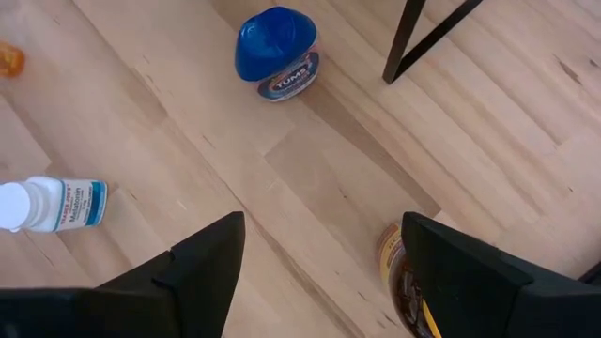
How far is the blue bottle from where the fingertips are, in cm?
=> About 15.8cm from the blue bottle.
